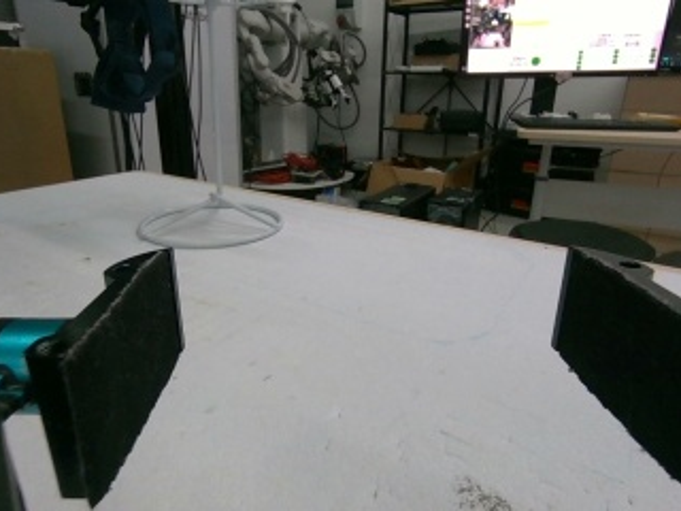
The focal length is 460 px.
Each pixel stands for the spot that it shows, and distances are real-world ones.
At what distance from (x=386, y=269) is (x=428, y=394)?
0.148 metres

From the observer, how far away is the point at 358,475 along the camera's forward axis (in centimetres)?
16.9

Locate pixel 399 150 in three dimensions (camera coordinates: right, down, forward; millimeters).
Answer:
(412, -750, 3315)

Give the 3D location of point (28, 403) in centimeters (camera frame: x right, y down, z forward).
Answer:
(-4.4, 2.1, 6.3)

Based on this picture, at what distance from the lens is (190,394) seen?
8.20 inches

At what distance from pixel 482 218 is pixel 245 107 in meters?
1.549

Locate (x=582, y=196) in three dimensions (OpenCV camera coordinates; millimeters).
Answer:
(874, -213, 1714)

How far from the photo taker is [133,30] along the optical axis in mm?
340

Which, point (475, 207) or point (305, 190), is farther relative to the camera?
point (305, 190)

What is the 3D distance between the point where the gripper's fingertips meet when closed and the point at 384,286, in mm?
214

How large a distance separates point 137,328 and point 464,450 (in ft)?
0.487

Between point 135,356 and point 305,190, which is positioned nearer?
point 135,356

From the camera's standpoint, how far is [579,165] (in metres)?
2.383

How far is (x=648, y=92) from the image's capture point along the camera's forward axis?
2.062 metres

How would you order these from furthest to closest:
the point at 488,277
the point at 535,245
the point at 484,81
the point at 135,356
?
the point at 484,81 → the point at 535,245 → the point at 488,277 → the point at 135,356

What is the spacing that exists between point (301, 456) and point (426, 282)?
0.182 m

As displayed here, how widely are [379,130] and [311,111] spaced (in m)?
0.529

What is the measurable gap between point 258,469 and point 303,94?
2855mm

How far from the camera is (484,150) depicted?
2740 millimetres

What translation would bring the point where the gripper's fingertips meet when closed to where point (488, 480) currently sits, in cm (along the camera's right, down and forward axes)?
(5.0, 7.5, 5.6)

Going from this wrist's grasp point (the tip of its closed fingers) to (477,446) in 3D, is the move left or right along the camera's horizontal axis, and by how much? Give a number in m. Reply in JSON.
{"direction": "right", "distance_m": 0.050}

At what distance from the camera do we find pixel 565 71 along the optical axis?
60.63 inches

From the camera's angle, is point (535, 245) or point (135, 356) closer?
point (135, 356)

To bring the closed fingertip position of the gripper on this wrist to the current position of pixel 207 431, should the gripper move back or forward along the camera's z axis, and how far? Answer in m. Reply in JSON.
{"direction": "forward", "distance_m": 0.074}

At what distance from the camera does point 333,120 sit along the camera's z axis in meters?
3.428

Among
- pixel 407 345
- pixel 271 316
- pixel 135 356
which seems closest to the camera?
pixel 135 356

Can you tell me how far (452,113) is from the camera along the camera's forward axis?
9.551 feet
